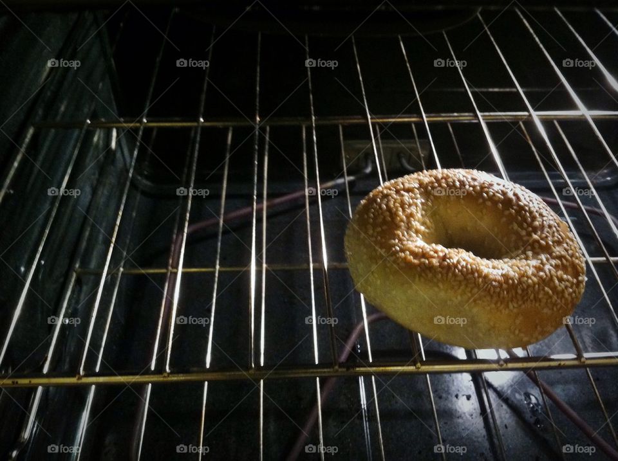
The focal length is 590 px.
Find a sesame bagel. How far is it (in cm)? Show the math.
Pixel: (465, 258)
Edge pixels: (349, 227), (582, 290)
Apparent size = sqrt((582 - 349)^2 + (290 - 227)^2) = 241 px
Actual size: about 10.8 cm
Depth = focal length * actual size / apparent size = 590 * 10.8 / 241 = 26.4 cm
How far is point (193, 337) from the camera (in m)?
0.368
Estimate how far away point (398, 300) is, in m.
0.259
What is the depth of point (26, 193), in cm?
28.2
